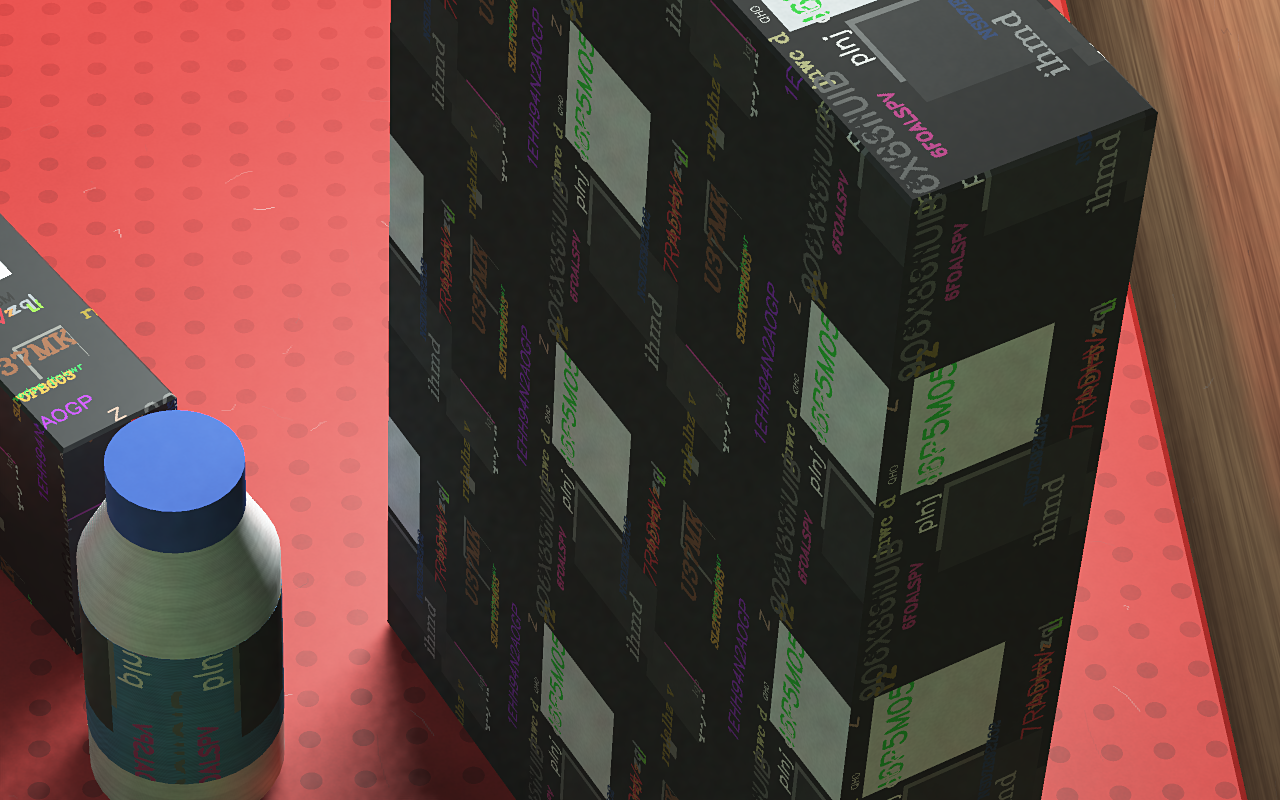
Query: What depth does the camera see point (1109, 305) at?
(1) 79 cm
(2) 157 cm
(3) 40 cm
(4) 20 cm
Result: 1
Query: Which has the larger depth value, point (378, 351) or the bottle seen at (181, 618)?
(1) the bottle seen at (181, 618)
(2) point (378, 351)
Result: 2
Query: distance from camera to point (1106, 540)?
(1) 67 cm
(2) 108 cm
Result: 2
